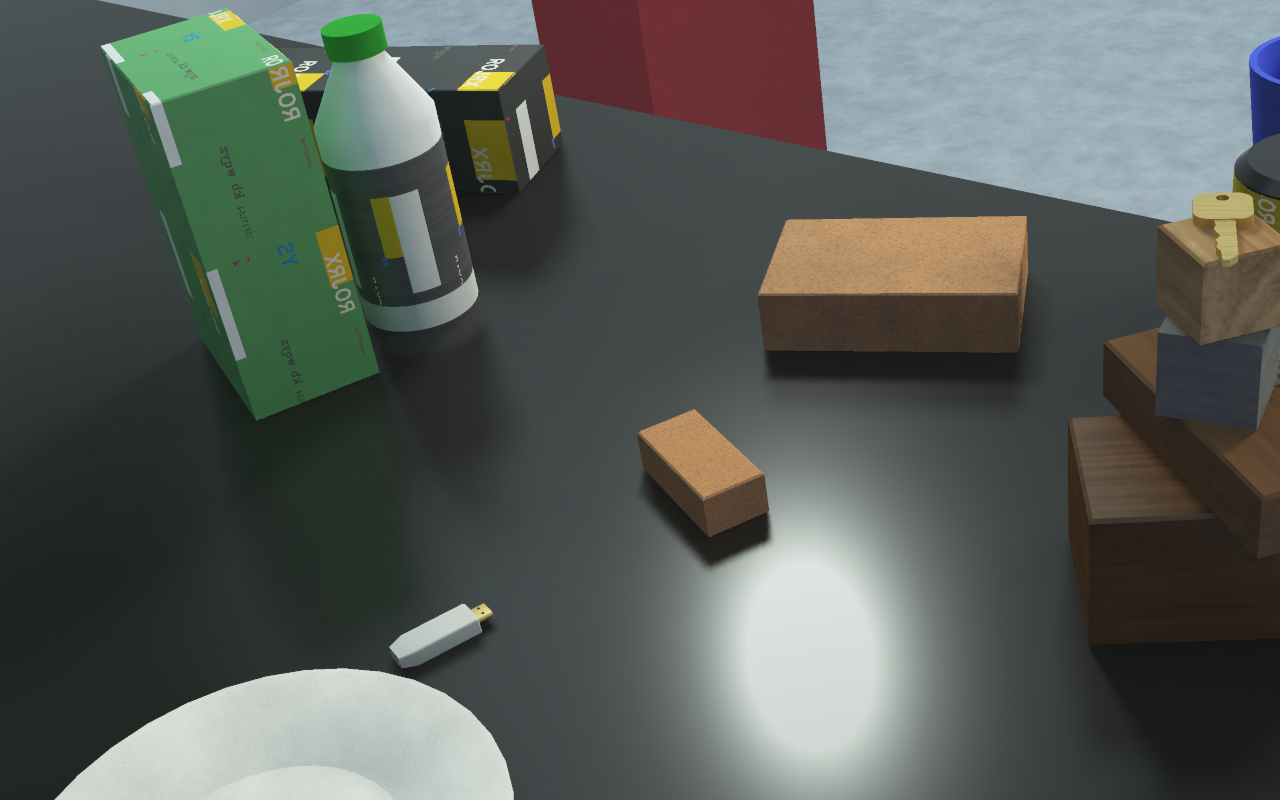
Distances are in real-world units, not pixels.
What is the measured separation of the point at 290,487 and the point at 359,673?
0.160 metres

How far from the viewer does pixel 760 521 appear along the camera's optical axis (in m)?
0.642

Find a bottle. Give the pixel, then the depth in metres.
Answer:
(391, 183), 0.775 metres

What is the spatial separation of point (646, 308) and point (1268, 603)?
36.0 centimetres

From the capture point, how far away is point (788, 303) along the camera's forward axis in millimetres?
733

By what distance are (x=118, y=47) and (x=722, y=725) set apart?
44.5cm

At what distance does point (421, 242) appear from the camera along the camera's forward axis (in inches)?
31.32

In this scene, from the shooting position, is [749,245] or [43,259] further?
[43,259]

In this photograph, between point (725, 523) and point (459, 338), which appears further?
point (459, 338)

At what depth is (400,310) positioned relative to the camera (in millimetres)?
814

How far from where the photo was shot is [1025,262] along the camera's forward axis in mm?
755

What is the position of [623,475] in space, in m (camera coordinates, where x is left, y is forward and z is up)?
(0.007, 0.683, -0.033)

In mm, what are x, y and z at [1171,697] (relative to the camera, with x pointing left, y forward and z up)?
(-178, 529, -100)

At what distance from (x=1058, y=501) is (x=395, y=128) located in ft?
1.183

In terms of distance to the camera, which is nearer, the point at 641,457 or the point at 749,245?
the point at 641,457

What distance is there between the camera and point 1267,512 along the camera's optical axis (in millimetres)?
486

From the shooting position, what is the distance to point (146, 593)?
663mm

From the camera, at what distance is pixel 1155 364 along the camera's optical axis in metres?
0.550
